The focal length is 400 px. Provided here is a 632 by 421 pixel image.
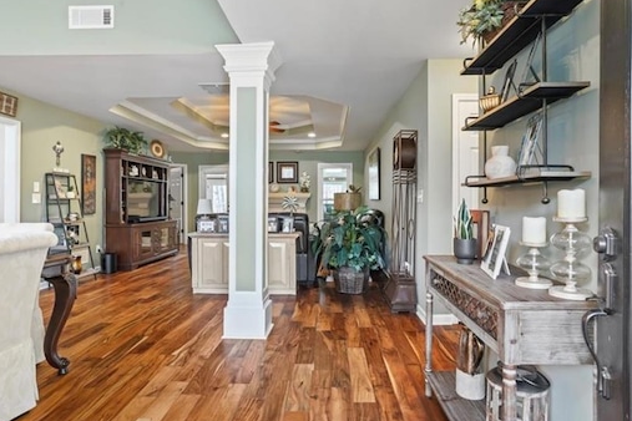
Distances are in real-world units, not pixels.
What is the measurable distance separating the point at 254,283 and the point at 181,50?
2.12 meters

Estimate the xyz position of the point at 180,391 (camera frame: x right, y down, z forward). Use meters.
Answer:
(-0.79, 1.05, 2.40)

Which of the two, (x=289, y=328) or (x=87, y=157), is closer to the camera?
(x=289, y=328)

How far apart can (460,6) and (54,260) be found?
3006mm

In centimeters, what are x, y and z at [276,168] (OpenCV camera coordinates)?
(-97, -103, 983)

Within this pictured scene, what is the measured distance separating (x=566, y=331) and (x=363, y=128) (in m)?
5.92

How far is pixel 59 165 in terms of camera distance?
5.61 m

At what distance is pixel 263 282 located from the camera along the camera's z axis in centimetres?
346

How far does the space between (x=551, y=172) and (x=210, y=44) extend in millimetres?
2999

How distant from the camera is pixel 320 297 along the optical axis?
4.70 metres

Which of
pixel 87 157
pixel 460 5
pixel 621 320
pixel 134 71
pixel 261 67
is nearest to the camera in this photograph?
pixel 621 320

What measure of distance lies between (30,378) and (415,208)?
3261mm

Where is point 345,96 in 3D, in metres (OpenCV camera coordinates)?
(0.36, -1.38, 4.81)

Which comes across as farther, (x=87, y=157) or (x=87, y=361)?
(x=87, y=157)

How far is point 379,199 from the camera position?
6891 millimetres

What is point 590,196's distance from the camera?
1.36 meters

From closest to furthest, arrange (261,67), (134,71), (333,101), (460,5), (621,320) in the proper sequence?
(621,320) < (460,5) < (261,67) < (134,71) < (333,101)

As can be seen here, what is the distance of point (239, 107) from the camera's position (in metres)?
3.33

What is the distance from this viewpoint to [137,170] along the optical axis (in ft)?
23.4

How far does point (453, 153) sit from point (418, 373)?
1.91m

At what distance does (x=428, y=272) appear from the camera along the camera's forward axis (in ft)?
7.51

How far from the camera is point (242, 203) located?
11.0 feet
